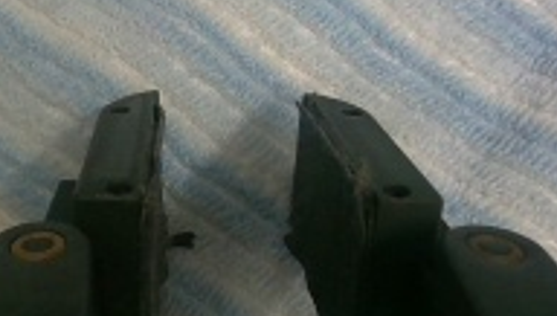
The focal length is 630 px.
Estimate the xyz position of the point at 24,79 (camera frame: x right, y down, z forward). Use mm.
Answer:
(-47, -14, 110)

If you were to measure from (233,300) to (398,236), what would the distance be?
1.86 inches

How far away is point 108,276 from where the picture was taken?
0.073 m

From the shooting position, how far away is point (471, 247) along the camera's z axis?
7.5 centimetres

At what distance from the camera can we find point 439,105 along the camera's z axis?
0.129m

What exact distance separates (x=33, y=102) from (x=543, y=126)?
0.098 meters

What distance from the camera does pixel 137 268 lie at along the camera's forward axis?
7.3 cm

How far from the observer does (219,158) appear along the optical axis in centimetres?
11.8

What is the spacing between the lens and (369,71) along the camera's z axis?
0.127 m

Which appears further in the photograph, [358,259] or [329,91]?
[329,91]

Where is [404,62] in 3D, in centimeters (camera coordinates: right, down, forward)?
(2.4, -1.9, 12.8)

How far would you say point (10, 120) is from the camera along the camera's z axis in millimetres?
108

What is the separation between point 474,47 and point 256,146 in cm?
4.8

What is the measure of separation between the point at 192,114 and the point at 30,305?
0.063 meters

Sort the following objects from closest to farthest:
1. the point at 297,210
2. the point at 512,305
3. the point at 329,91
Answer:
the point at 512,305 < the point at 297,210 < the point at 329,91

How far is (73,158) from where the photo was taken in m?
0.110

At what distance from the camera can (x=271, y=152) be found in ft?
0.396

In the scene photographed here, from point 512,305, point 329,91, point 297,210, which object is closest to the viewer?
point 512,305

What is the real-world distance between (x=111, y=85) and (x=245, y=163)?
2.9 centimetres

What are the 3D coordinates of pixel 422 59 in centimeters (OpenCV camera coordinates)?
(2.7, -2.0, 12.9)

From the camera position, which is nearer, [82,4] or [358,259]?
[358,259]

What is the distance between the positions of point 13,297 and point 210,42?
0.071 meters

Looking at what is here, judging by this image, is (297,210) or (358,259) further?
(297,210)
